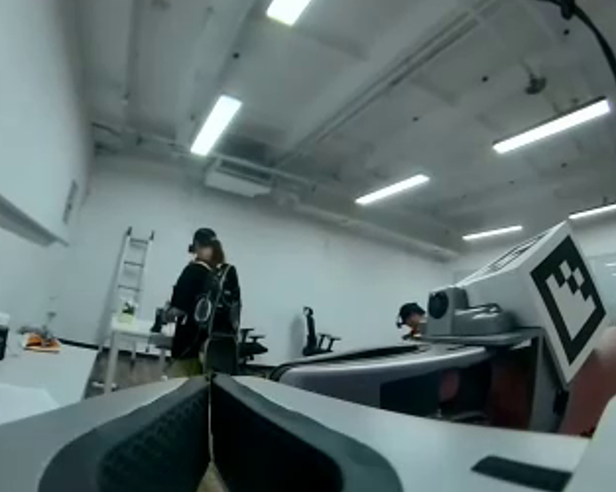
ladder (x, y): 128,288
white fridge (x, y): can't see any white fridge
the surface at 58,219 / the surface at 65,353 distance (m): 2.4
